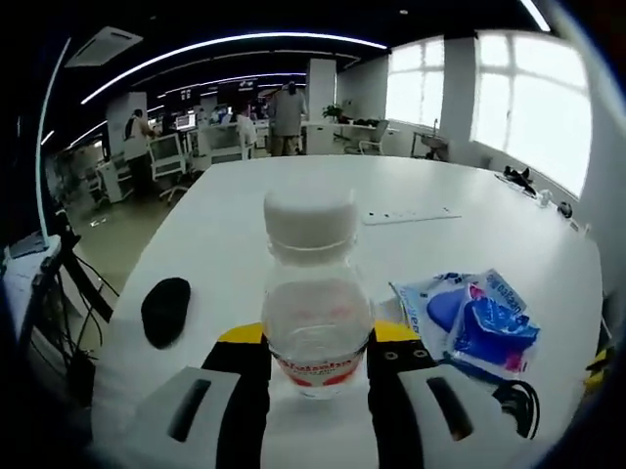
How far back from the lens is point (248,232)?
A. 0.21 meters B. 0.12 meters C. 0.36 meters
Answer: C
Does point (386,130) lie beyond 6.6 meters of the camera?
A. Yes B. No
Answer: B
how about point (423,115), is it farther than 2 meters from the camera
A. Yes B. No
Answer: A
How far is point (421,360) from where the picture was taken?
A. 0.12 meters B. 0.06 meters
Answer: B
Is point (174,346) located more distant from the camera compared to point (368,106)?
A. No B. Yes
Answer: A
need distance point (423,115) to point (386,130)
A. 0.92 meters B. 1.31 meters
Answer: A
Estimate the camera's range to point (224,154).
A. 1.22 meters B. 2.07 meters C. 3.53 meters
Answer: B
